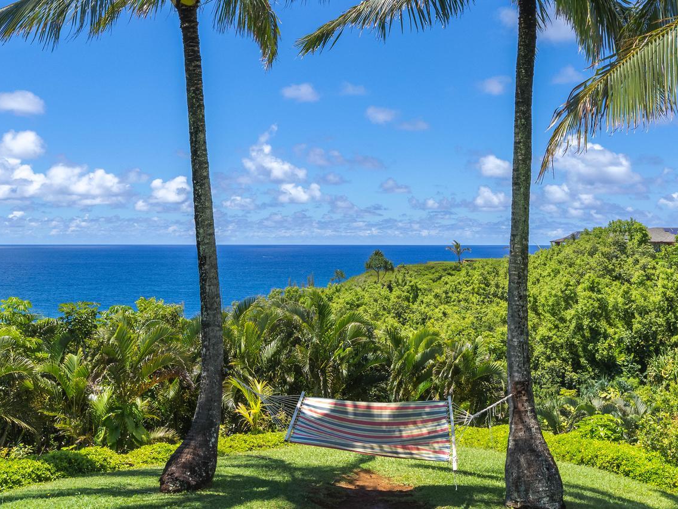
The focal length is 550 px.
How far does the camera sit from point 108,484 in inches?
265

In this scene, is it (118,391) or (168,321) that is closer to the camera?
(118,391)

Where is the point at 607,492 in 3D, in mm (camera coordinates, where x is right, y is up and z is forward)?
(3503, -3106, 7208)

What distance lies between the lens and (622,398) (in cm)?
1191

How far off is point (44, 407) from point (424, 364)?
7.69 meters

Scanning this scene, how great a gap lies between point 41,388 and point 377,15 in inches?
322

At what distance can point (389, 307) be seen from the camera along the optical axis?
29764 mm

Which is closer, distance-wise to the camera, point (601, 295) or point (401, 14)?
point (401, 14)

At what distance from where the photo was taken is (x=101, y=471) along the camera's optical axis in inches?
312

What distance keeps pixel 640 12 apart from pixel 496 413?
10.0 m

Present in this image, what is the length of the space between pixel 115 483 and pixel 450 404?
14.0 ft

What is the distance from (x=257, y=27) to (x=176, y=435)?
7678 millimetres

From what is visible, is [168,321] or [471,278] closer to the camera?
[168,321]

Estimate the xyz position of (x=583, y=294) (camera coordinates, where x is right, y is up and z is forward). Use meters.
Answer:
(8.76, -1.43, 19.79)

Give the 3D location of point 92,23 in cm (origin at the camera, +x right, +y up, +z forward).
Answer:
(-293, 274, 656)

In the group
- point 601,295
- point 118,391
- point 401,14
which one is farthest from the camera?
point 601,295

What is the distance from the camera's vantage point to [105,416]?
30.1ft

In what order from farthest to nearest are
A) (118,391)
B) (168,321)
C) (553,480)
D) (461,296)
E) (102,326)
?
(461,296) → (168,321) → (102,326) → (118,391) → (553,480)

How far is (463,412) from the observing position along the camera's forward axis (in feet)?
24.4

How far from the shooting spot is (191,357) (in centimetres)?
1087

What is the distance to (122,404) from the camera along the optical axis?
30.5 ft

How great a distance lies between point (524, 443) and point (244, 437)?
18.5ft

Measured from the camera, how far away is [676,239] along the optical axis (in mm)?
40829
